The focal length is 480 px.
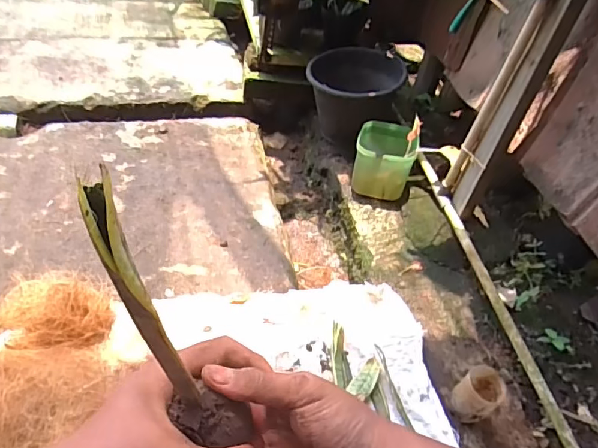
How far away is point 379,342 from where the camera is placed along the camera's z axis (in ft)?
3.194

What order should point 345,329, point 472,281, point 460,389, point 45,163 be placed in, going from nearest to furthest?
point 460,389, point 345,329, point 472,281, point 45,163

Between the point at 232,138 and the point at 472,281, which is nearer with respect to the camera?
the point at 472,281

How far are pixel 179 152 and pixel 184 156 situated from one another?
0.80 inches

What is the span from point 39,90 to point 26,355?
1.062m

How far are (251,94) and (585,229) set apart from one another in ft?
3.504

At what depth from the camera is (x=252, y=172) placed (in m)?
1.351

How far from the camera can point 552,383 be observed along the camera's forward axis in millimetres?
1003

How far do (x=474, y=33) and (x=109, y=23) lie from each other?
144.2cm

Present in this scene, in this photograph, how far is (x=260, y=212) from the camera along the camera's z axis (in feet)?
4.030

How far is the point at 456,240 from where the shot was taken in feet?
3.850

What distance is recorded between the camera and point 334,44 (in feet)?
5.336

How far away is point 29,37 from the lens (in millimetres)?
1750

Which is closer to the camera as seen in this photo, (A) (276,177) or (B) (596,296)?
(B) (596,296)

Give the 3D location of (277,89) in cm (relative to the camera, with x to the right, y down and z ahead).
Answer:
(-7.5, -45.8, 161.6)

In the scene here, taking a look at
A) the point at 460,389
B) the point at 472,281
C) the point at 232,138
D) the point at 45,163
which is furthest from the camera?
the point at 232,138

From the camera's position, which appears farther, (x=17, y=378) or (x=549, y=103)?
(x=549, y=103)

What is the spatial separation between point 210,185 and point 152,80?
59.3 centimetres

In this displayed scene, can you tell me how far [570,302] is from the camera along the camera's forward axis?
1130 mm

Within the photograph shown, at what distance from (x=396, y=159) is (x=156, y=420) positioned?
1.073 metres

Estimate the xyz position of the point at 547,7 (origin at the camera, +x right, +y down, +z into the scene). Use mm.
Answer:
(439, -386, 882)

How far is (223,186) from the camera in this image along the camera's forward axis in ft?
4.223

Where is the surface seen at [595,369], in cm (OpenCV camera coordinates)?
(60.9, 30.2, 103.2)
